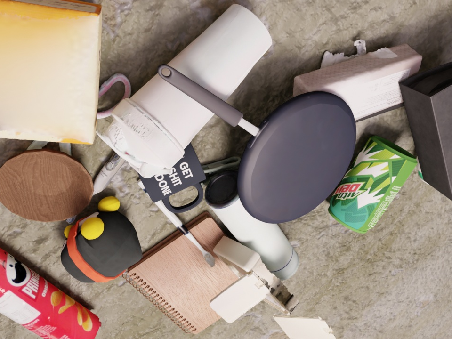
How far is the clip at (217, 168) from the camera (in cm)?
63.8
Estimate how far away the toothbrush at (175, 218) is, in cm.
64.8
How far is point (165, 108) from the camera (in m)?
0.460
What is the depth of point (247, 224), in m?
0.639
